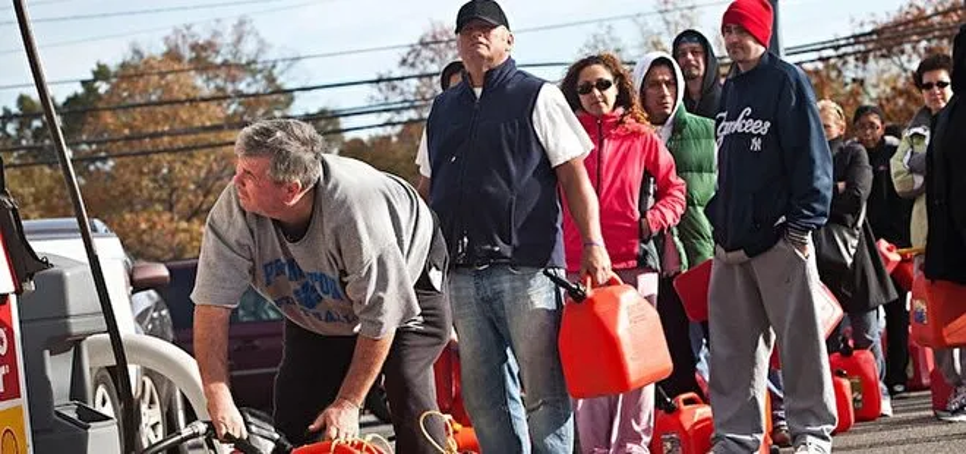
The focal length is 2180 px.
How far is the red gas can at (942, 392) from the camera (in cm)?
1107.8
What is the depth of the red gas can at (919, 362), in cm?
1395.3
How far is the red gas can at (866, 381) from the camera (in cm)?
1107.0
